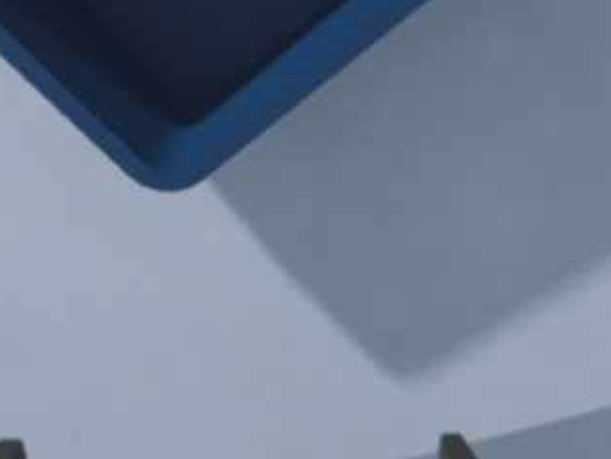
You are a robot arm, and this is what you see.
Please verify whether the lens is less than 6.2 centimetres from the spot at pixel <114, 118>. nope
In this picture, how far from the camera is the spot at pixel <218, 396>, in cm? 26.4 centimetres
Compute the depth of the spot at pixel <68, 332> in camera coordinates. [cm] 24.3 centimetres
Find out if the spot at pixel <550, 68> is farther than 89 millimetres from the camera yep
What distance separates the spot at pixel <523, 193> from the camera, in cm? 22.2 centimetres
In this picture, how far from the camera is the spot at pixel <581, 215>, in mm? 228 millimetres
